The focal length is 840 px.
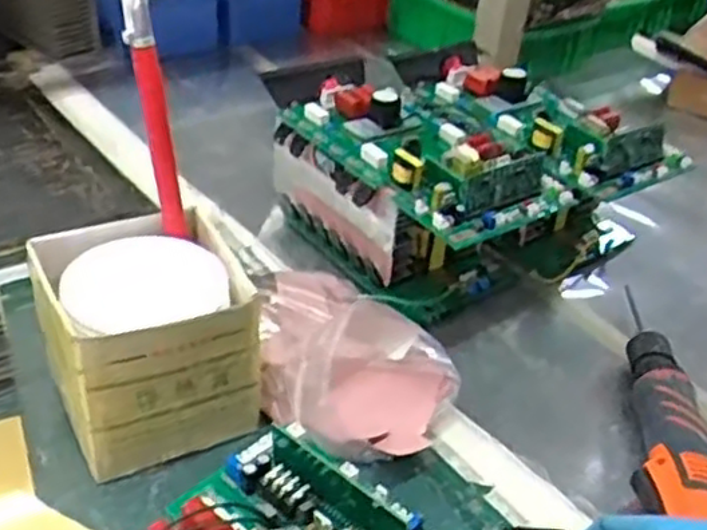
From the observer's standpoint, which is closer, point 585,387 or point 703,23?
point 585,387

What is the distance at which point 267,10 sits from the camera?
3.415ft

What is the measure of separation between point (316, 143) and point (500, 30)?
12.02 inches

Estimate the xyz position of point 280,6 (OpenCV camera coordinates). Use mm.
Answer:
(-90, -321, 1049)

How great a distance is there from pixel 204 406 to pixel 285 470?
14.2 centimetres

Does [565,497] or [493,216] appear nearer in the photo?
[565,497]

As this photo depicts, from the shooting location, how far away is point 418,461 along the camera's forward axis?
53.3 cm

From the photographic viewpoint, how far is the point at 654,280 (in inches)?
28.08

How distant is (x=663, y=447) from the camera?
0.50 m

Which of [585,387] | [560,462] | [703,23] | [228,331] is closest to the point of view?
[228,331]

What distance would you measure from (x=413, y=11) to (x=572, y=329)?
540mm

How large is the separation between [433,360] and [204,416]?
0.15m

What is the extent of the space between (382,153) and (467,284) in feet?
0.42

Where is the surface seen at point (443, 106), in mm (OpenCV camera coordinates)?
(77, -136, 719)

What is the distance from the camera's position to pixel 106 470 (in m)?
0.50

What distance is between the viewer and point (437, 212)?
0.57 metres

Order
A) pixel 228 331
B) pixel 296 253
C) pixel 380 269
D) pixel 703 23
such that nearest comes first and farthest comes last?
pixel 228 331, pixel 380 269, pixel 296 253, pixel 703 23

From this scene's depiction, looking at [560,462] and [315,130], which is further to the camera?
[315,130]

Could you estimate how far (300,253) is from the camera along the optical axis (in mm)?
721

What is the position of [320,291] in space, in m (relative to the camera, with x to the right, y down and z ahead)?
(-0.024, 0.019, 0.620)

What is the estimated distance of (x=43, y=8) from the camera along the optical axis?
915mm

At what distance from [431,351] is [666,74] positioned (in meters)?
0.60

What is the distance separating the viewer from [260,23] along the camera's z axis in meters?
1.04
